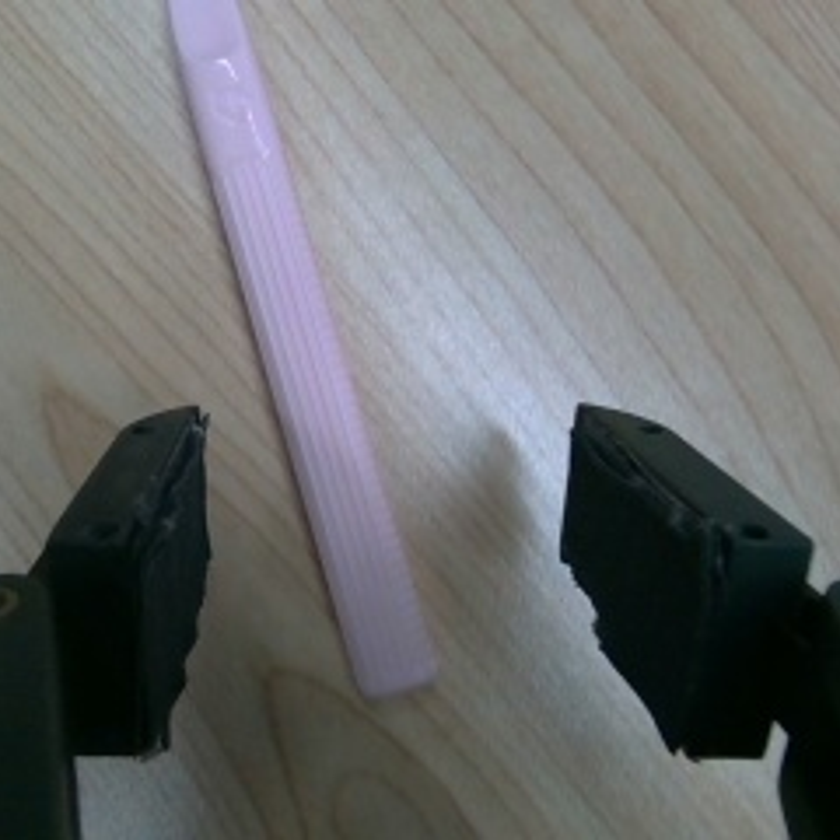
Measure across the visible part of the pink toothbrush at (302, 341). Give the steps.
Actual span ≈ 1.2 cm
Opposite edges: (260, 354), (334, 332)
Apparent span = sqrt((334 - 260)^2 + (354 - 332)^2) = 77 px
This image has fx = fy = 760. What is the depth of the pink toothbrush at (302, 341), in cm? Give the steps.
Depth = focal length * actual span / apparent span = 760 * 1.2 / 77 = 11.8 cm
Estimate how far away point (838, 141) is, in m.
0.129
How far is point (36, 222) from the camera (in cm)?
12.6
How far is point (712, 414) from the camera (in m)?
0.126
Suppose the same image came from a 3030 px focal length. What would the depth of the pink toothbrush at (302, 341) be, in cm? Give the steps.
Depth = focal length * actual span / apparent span = 3030 * 1.2 / 77 = 47.2 cm
